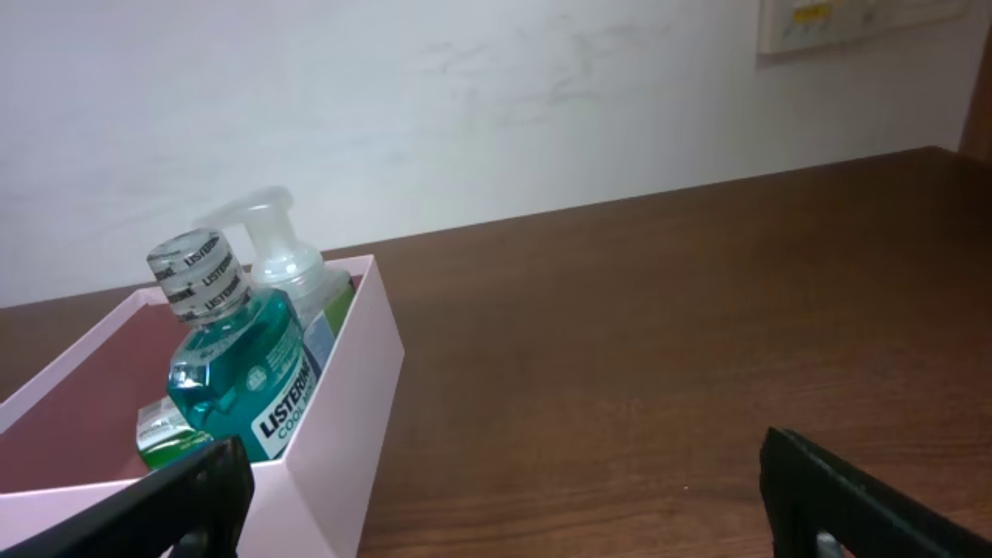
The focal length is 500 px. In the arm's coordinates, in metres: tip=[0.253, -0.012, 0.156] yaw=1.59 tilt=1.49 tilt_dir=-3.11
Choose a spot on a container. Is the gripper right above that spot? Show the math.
Container: at (349, 405)
Going straight down, the gripper lands: below the image
Offset right in the image ≈ -0.103 m
Offset up in the image ≈ 0.151 m
Image right, in the arm's axes = (cos(yaw), sin(yaw)) = (cos(1.59), sin(1.59)) = (-0.019, 1.000)
Image up, in the arm's axes = (-sin(yaw), cos(yaw)) = (-1.000, -0.019)
Move = offset right · image right + offset up · image up = -0.103 · (-0.019, 1.000) + 0.151 · (-1.000, -0.019) = (-0.149, -0.106) m
Target = tip + move = (0.253, -0.012) + (-0.149, -0.106) = (0.104, -0.118) m
Distance to move = √((-0.149)² + (-0.106)²) = 0.183 m
Lined up (within 0.02 m)? 0.183 ≥ 0.02, so no
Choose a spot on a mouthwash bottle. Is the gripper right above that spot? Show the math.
Mouthwash bottle: at (233, 365)
Going straight down, the gripper lands: below the image
Offset right in the image ≈ -0.122 m
Offset up in the image ≈ 0.105 m
Image right, in the arm's axes = (cos(yaw), sin(yaw)) = (cos(1.59), sin(1.59)) = (-0.019, 1.000)
Image up, in the arm's axes = (-sin(yaw), cos(yaw)) = (-1.000, -0.019)
Move = offset right · image right + offset up · image up = -0.122 · (-0.019, 1.000) + 0.105 · (-1.000, -0.019) = (-0.103, -0.124) m
Target = tip + move = (0.253, -0.012) + (-0.103, -0.124) = (0.150, -0.136) m
Distance to move = √((-0.103)² + (-0.124)²) = 0.161 m
Lined up (within 0.02 m)? 0.161 ≥ 0.02, so no
